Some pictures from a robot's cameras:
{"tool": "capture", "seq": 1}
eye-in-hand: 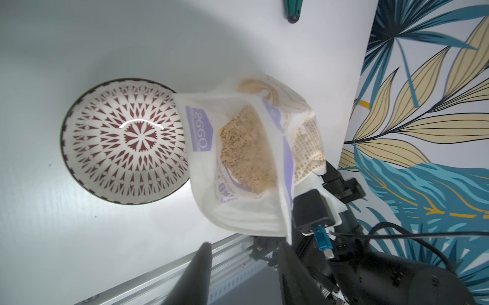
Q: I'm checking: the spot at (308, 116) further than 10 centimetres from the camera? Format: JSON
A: {"answer": true}
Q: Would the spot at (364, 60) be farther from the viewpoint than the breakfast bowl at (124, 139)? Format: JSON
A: {"answer": true}
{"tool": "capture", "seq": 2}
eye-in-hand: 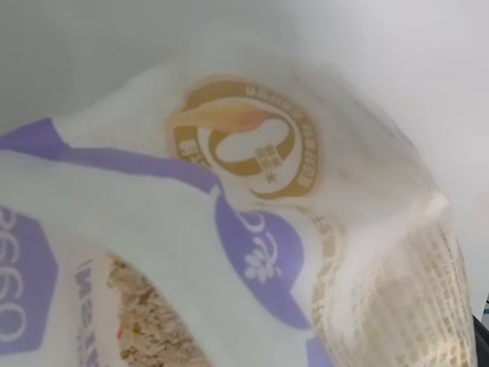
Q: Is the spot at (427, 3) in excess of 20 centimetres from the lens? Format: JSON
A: {"answer": true}
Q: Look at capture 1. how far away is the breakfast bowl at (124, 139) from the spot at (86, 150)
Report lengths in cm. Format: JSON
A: {"answer_cm": 3.7}
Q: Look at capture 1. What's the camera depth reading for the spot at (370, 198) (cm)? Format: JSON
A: {"answer_cm": 56.2}
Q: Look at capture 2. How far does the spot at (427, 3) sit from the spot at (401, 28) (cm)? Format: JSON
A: {"answer_cm": 3.2}
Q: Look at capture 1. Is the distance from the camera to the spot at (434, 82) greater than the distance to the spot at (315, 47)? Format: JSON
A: {"answer": true}
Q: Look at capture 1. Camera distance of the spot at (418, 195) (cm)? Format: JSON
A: {"answer_cm": 46.7}
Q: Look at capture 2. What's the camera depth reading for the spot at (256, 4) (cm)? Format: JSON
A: {"answer_cm": 26.2}
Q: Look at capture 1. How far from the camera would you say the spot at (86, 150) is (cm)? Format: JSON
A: {"answer_cm": 15.6}
